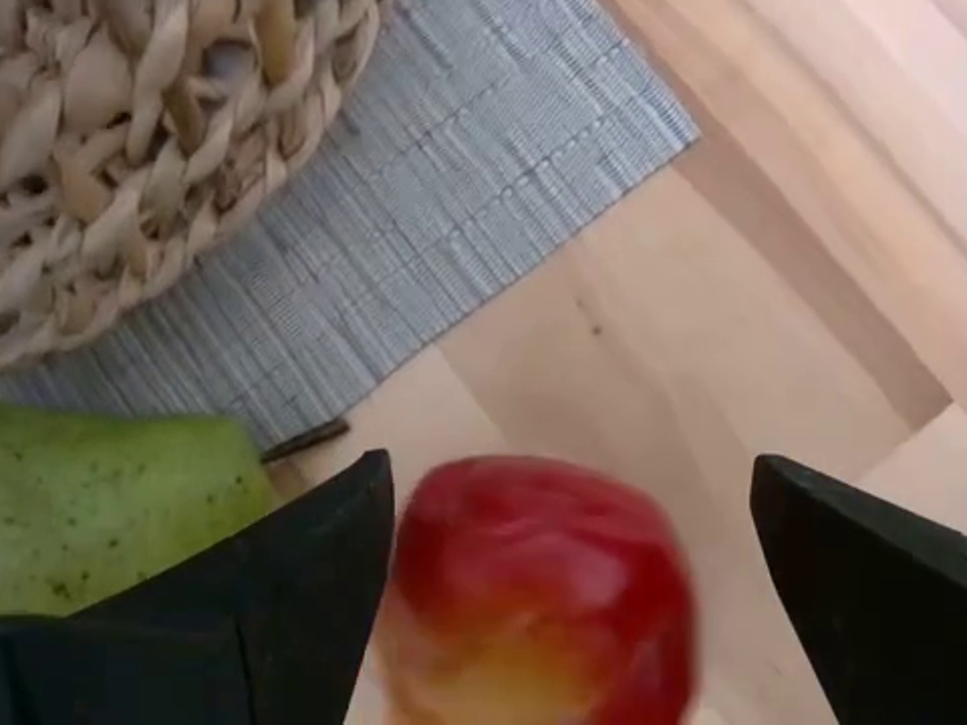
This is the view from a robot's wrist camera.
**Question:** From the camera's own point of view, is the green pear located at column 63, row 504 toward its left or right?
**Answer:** left

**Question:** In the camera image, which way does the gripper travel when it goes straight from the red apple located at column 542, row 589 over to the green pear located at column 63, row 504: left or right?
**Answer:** left

